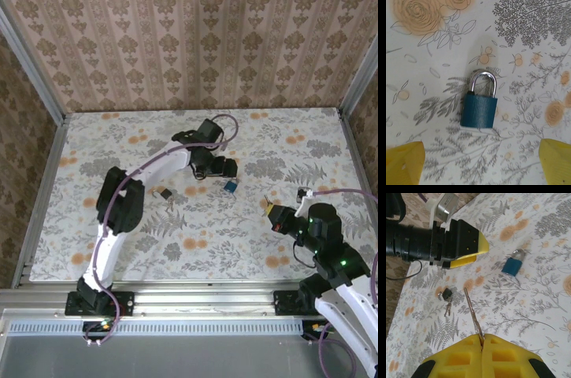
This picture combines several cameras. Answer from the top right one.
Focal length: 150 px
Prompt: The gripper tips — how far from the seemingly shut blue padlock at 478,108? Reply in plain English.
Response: The seemingly shut blue padlock at 478,108 is located 0.064m from the end effector's fingertips.

